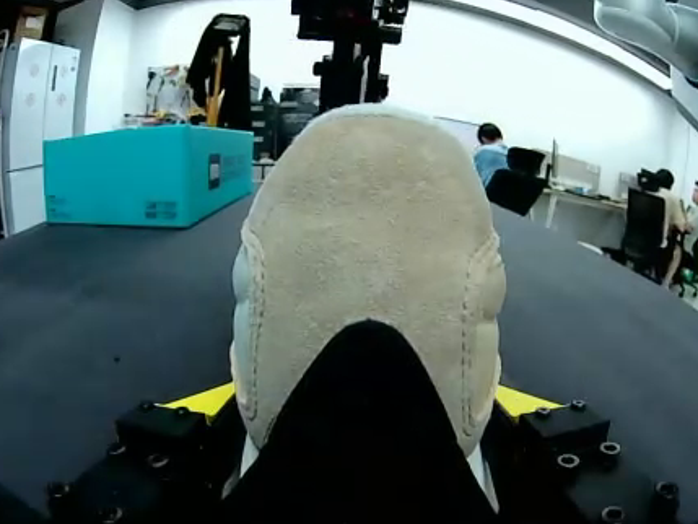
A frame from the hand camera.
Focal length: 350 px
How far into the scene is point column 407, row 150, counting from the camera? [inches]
3.2 inches
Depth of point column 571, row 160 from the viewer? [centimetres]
302.0 centimetres
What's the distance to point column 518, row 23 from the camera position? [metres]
2.533 metres
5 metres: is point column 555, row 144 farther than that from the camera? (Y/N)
N
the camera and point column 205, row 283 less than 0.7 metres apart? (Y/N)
Y
